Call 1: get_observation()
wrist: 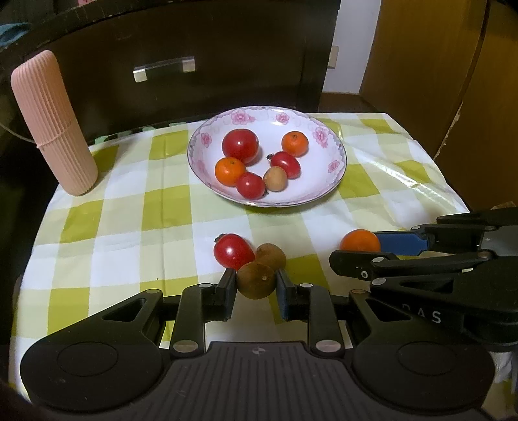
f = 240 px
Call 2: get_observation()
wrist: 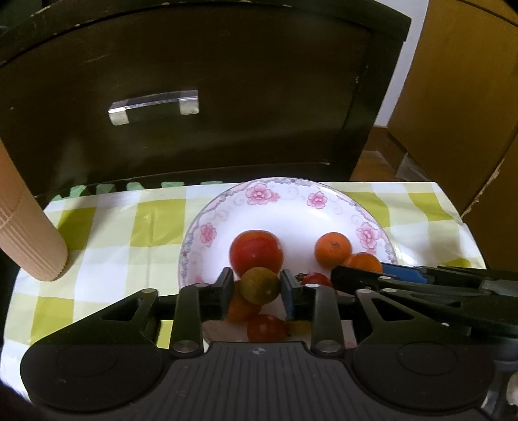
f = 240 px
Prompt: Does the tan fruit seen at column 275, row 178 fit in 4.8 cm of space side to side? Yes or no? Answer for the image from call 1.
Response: yes

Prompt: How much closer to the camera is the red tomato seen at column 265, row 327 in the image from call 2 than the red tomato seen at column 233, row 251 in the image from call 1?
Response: 4.4 cm

